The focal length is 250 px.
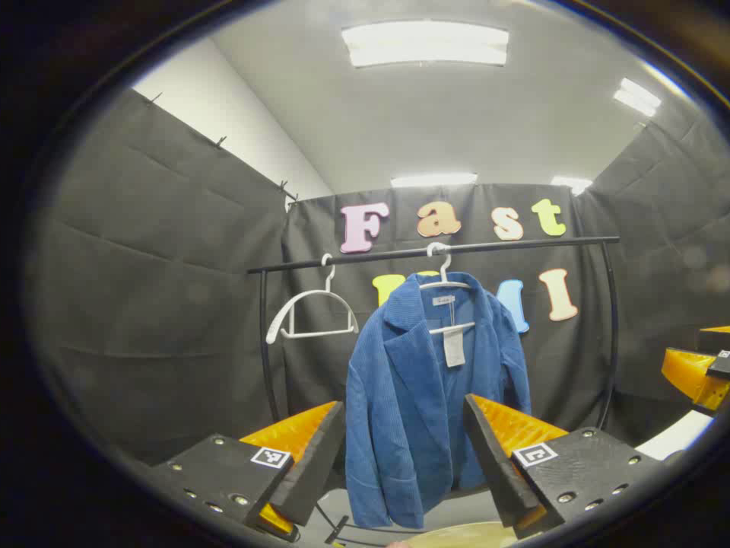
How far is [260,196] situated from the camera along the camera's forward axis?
1.218 meters

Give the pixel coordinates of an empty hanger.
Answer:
(311, 312)

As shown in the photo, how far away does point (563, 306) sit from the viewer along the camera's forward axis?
33.01 inches

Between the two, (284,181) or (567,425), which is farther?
(284,181)

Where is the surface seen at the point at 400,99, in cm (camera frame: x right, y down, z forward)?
(24.6, -188.6, 172.6)

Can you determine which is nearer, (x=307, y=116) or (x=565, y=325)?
(x=565, y=325)

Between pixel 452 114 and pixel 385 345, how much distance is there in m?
2.511

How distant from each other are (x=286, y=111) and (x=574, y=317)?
303.5cm

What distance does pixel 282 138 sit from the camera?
6.744 ft

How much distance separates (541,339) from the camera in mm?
839

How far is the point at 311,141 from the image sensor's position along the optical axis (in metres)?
2.371

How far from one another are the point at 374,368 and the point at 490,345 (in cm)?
25.4

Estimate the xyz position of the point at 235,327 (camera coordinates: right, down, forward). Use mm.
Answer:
(-548, 245, 889)

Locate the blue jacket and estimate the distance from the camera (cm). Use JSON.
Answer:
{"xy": [417, 396], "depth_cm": 34.7}

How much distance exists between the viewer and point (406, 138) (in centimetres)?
224.2

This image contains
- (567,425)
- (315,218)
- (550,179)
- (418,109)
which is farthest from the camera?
(550,179)

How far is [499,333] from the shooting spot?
0.466 m

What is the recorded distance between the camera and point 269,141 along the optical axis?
185.1 centimetres

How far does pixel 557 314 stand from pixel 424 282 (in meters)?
0.870
